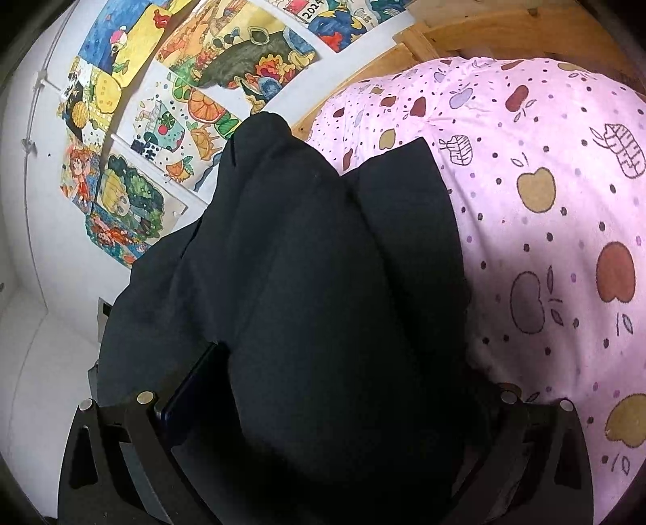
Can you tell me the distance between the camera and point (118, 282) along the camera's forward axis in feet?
2.949

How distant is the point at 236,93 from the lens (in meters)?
0.449

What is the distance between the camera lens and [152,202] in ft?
2.069

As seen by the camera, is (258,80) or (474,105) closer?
(474,105)

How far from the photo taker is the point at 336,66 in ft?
1.357

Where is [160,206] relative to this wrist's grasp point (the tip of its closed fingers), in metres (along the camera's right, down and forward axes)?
(-0.518, -0.244, 0.513)

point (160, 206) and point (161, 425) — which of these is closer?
point (161, 425)

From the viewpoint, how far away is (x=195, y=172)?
0.583 meters

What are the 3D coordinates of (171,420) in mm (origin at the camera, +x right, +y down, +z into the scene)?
(-50, 48, 59)

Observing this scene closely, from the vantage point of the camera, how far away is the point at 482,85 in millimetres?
76

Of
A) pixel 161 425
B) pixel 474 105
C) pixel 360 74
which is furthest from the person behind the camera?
pixel 360 74

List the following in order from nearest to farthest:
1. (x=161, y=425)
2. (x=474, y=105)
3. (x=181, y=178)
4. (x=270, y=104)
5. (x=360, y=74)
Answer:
(x=161, y=425), (x=474, y=105), (x=360, y=74), (x=270, y=104), (x=181, y=178)

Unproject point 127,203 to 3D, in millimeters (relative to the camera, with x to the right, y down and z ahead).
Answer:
(-663, -230, 620)

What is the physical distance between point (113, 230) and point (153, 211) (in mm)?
256

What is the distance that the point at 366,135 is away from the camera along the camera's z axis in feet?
0.512

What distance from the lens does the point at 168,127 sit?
19.00 inches

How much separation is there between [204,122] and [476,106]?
62.9 cm

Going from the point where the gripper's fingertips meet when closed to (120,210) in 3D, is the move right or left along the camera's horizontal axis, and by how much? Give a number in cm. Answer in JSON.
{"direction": "left", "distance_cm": 71.7}

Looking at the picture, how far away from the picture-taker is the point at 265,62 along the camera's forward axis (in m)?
0.401

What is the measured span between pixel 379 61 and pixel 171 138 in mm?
546

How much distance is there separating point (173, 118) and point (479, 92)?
685 millimetres

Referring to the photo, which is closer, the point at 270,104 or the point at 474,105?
the point at 474,105

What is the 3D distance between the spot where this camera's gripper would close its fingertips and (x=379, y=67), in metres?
0.523

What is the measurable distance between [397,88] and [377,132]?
0.063 meters

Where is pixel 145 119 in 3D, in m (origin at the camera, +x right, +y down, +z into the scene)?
(-0.486, -0.415, 0.449)

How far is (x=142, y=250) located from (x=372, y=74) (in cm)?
93.0

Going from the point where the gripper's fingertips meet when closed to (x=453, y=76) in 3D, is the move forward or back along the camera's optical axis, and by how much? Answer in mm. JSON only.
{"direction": "back", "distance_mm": 26}
